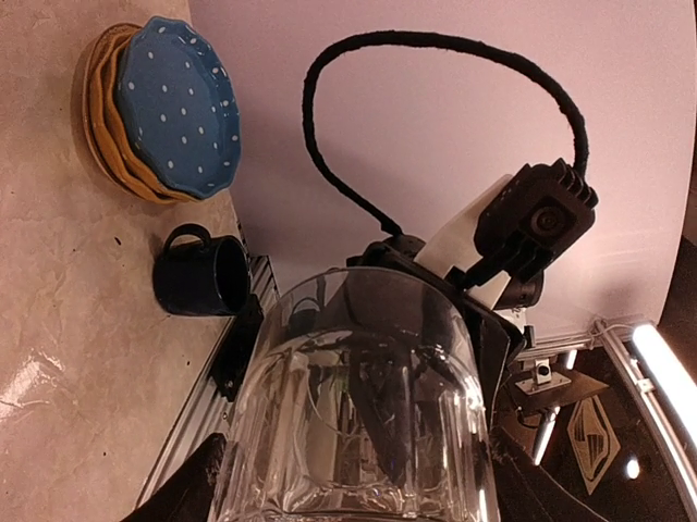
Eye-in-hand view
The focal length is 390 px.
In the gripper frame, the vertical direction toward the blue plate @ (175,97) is up.
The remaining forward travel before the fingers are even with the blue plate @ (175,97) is 31 centimetres.
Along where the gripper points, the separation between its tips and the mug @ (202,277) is 27 centimetres.
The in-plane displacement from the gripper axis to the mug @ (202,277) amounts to 15 centimetres to the left and 9 centimetres down.
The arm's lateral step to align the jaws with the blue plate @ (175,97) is 17 centimetres to the left.
